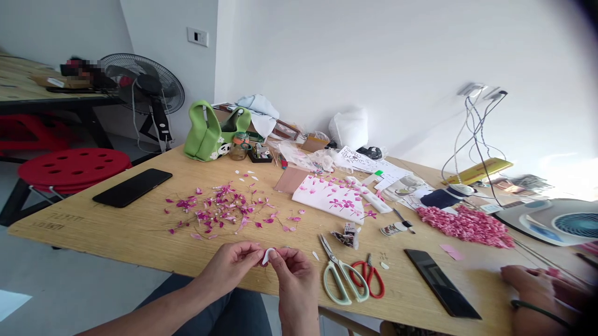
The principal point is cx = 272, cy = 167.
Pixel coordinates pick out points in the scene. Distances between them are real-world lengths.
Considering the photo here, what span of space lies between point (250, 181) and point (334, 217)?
343mm

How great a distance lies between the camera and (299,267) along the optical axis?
245mm

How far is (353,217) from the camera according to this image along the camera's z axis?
0.50m

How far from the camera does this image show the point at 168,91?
0.93 meters

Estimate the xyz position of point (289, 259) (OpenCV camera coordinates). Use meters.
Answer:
(0.031, 0.225, 0.269)

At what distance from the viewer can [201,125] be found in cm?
48.9

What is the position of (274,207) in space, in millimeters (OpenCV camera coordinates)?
(4, 175, 476)

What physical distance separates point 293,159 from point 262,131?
0.840 feet

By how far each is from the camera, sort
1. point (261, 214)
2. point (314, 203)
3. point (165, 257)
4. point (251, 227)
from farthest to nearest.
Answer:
1. point (314, 203)
2. point (261, 214)
3. point (251, 227)
4. point (165, 257)

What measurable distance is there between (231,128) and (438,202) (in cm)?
108.2

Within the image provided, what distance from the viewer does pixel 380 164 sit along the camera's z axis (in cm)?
105.2

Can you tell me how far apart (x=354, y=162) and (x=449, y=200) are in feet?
1.55

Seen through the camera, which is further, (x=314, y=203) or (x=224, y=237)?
(x=314, y=203)

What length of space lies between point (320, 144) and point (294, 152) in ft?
0.81

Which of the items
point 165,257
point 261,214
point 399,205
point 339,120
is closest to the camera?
point 165,257

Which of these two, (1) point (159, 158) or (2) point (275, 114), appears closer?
(1) point (159, 158)

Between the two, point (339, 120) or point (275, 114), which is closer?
point (275, 114)

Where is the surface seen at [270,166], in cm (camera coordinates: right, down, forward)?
(-1.0, -0.6, 68.8)

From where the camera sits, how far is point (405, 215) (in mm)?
636

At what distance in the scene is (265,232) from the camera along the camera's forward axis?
39.3 cm

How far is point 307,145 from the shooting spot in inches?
36.75

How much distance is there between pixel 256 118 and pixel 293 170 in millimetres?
435

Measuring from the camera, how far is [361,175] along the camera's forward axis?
86.3cm
